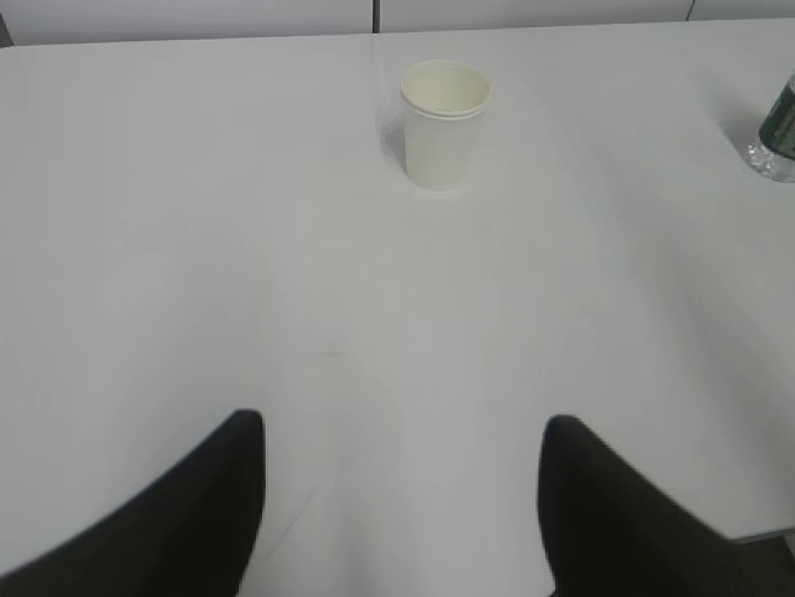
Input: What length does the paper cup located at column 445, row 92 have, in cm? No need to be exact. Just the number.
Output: 10
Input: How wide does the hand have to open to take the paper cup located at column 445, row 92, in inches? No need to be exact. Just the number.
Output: 2
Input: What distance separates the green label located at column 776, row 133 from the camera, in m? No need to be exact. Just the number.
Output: 0.51
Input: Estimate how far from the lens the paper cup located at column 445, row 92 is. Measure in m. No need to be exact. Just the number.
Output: 0.50
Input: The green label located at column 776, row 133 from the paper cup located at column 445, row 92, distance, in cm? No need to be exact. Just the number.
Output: 28
